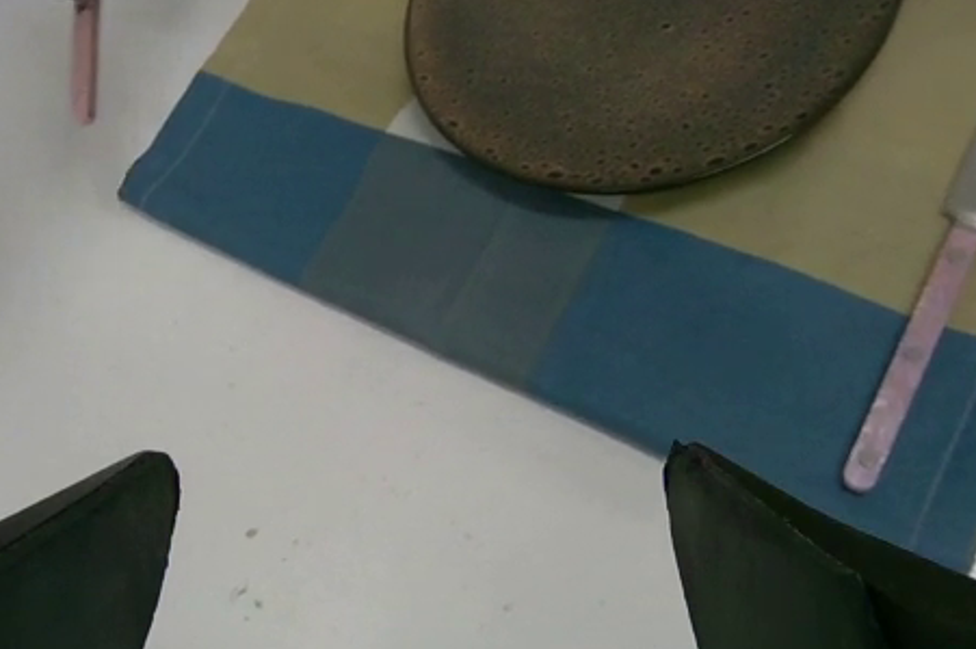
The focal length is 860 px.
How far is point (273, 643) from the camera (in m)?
0.378
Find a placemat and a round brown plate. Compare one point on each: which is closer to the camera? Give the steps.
Placemat: at (721, 312), depth ≈ 36.2 cm
Round brown plate: at (635, 16), depth ≈ 42.7 cm
Depths: 36.2 < 42.7
Closer: placemat
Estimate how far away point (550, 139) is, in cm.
41.2
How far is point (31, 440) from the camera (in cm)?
46.8
